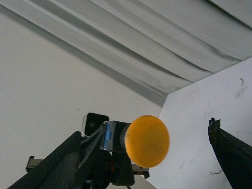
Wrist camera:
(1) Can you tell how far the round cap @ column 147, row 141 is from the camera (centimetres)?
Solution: about 11.6 cm
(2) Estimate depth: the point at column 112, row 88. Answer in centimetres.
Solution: about 90.4 cm
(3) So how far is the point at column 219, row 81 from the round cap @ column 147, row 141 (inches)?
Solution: about 22.3 in
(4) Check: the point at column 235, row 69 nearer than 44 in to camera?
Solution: yes
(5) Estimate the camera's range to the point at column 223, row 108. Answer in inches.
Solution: about 19.1 in
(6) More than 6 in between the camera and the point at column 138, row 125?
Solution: no
